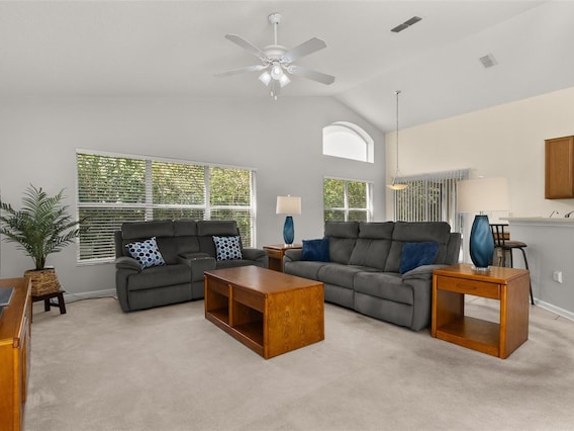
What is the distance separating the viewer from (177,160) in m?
5.21

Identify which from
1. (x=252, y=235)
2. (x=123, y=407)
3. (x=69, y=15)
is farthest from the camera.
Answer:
(x=252, y=235)

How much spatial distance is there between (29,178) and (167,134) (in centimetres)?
181

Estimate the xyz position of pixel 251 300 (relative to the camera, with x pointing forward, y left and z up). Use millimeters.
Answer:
(2807, 295, -706)

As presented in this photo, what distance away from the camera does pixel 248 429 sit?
1.73m

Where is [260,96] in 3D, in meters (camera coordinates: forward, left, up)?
(5.88, 0.46, 2.06)

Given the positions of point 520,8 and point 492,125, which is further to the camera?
point 492,125

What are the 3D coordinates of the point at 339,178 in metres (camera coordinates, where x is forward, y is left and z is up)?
(7.30, -1.13, 0.80)

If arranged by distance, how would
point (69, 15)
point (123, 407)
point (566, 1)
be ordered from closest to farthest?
point (123, 407) < point (69, 15) < point (566, 1)

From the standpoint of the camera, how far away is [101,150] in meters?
4.59

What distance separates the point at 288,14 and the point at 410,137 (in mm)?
5234

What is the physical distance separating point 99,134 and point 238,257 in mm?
2499

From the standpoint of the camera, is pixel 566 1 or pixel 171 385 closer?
pixel 171 385

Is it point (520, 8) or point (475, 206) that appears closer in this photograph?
point (475, 206)

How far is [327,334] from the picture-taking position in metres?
3.02

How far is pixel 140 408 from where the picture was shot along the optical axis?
1.94 m

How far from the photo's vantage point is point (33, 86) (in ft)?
12.6

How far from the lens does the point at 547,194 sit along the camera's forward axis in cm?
546

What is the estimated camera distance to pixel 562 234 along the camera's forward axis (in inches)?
139

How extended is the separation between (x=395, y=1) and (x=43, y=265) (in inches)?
186

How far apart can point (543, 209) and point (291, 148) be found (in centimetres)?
447

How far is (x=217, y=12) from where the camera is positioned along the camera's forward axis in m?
3.03

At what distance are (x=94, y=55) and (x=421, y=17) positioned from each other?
3.53 meters
